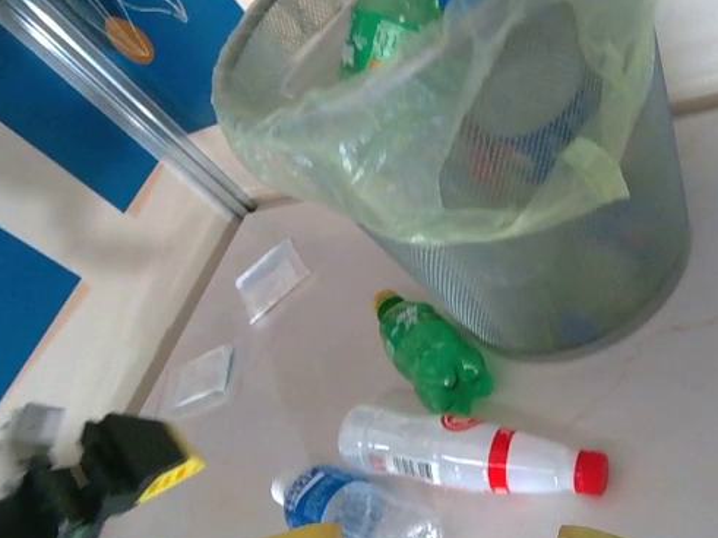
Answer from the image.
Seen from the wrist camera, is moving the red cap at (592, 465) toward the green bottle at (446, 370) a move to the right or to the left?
left

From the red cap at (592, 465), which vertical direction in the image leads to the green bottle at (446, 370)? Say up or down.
up

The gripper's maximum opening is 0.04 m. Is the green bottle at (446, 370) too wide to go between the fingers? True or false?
True

